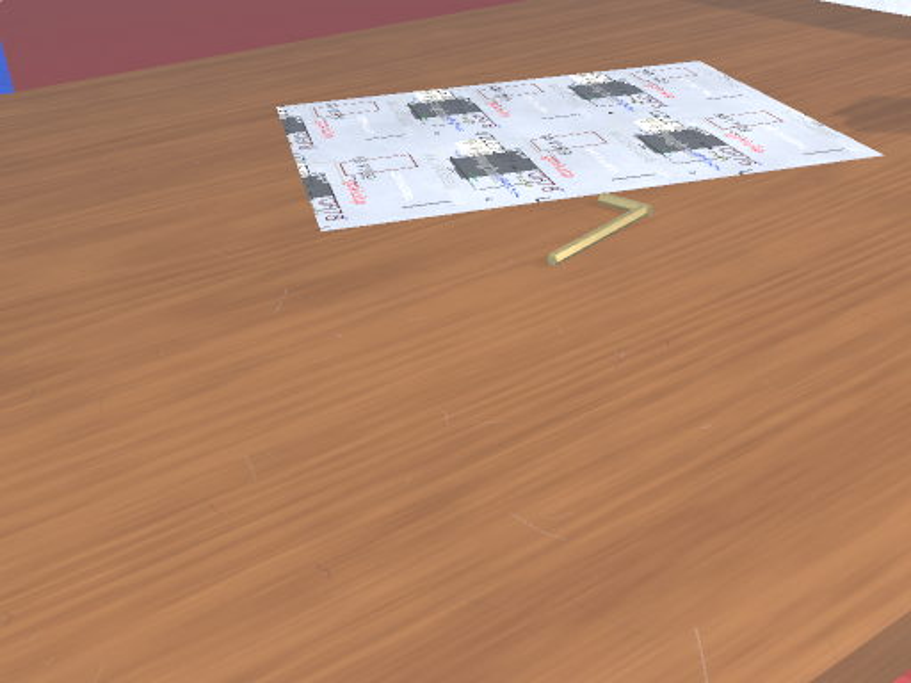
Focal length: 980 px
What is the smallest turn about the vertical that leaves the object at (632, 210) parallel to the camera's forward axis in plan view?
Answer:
44 degrees
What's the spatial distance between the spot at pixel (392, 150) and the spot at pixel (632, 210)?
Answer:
0.161 meters
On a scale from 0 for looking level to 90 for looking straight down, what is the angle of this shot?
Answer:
30 degrees
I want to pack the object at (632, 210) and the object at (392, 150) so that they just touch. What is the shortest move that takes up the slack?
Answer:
0.010 meters
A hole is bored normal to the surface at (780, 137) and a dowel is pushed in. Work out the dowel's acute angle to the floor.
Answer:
90 degrees
